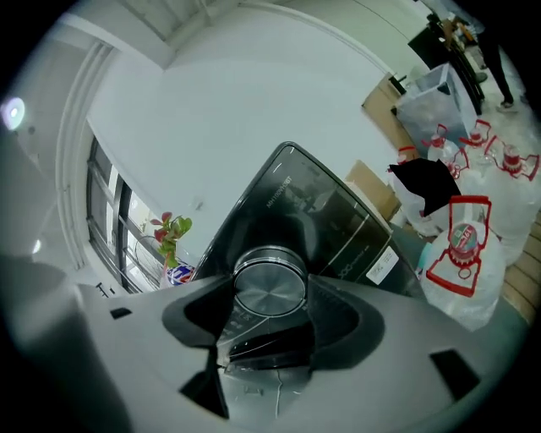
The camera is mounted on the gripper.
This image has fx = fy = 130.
What's the camera's distance to the dial seen at (269, 287)?
approximately 8.8 cm

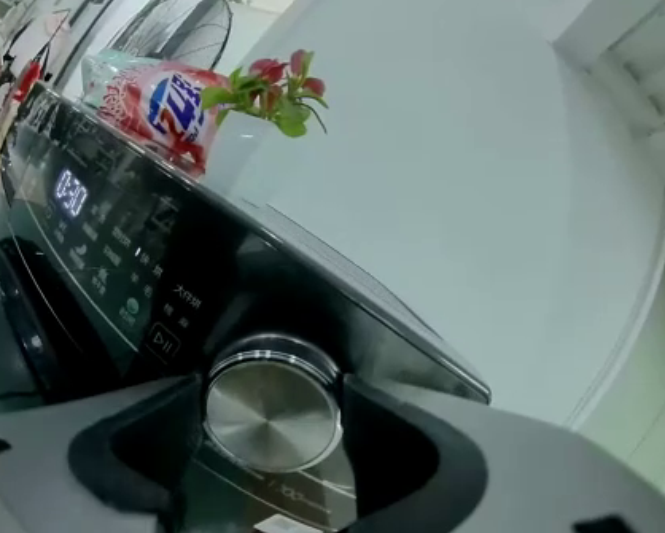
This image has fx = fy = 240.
What's the camera's distance to the surface at (315, 414)?
approximately 10.1 cm

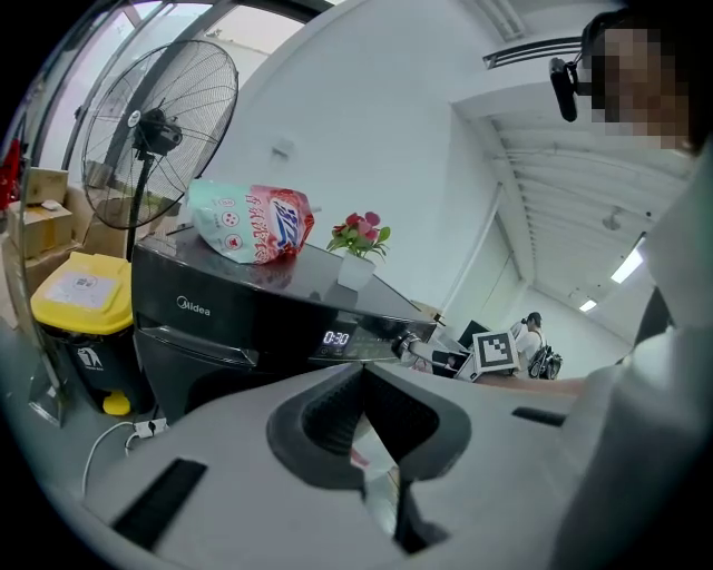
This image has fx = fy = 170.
What's the camera's distance to the lit display seen at (335, 337)?
approximately 25.1 cm

